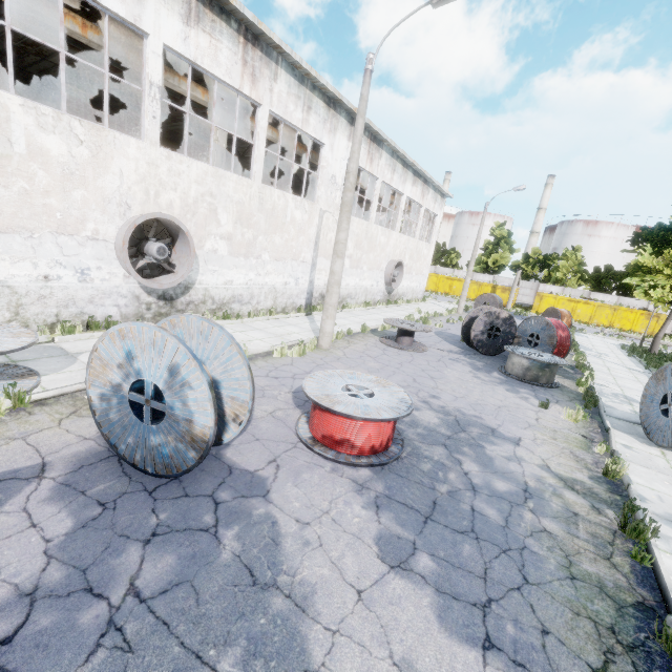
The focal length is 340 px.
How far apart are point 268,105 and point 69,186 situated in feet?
24.9

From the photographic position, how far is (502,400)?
9.59m

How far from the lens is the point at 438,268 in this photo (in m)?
52.9

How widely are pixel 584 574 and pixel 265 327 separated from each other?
11362mm

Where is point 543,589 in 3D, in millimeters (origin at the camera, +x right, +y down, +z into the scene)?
(2354, 2879, 3814)

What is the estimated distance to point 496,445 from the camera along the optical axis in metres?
6.93

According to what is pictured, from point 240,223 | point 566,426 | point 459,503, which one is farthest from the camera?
point 240,223

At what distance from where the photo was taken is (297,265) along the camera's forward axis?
16297mm

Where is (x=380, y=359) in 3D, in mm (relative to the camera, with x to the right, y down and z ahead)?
(1534, 812, 11547)

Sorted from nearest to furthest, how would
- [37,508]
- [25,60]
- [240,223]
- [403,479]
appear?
[37,508], [403,479], [240,223], [25,60]

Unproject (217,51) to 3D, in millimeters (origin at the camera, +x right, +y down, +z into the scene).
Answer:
(-3686, -8863, 10484)

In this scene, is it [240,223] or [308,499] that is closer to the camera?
[308,499]

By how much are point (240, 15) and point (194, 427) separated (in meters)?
12.9

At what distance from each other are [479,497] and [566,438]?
4.08 metres

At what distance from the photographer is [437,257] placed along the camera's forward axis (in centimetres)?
5838

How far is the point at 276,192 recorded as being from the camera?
45.9 feet

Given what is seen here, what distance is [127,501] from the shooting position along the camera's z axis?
406 centimetres

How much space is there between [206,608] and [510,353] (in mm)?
12272

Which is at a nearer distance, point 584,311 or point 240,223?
point 240,223

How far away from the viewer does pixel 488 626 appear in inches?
130

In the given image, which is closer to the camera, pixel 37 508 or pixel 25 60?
pixel 37 508

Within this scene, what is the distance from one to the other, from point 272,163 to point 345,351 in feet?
82.6

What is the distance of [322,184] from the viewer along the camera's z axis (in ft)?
53.4
